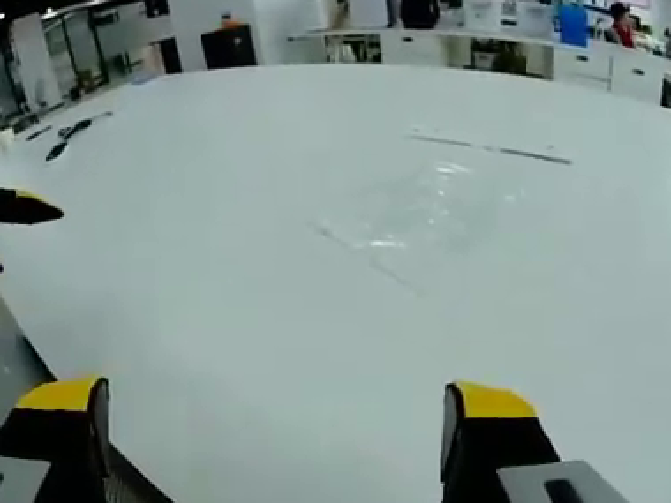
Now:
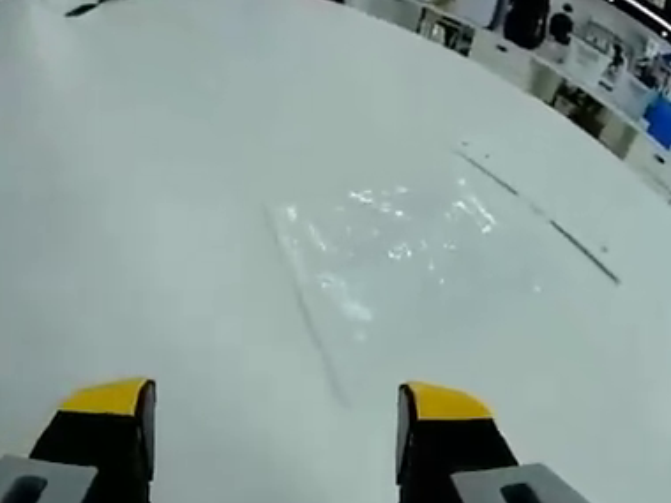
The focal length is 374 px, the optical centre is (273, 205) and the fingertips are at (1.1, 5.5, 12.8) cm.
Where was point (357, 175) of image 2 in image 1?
[345, 186]
